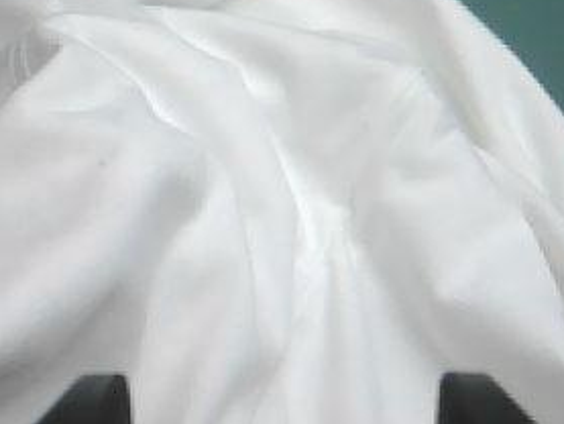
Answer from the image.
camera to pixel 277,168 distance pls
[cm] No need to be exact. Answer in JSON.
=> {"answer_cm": 26}
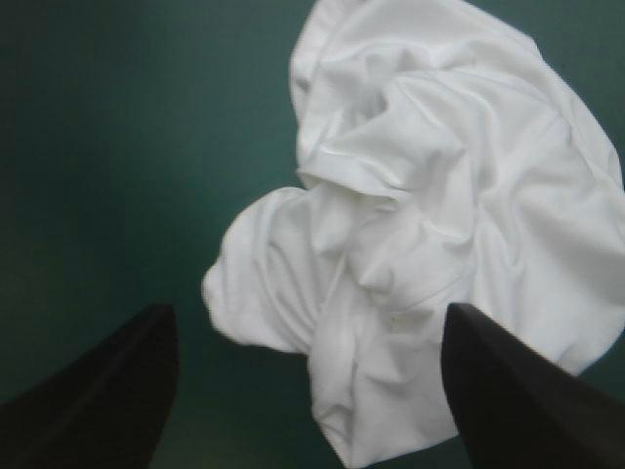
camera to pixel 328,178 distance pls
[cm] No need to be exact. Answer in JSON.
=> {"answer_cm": 33}
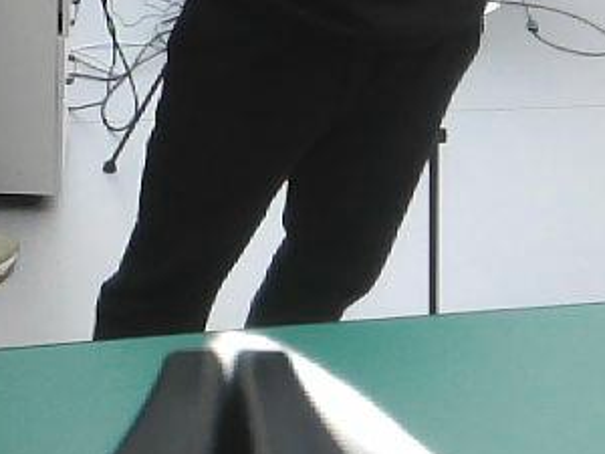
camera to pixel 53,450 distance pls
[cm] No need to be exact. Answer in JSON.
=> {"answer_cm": 71}
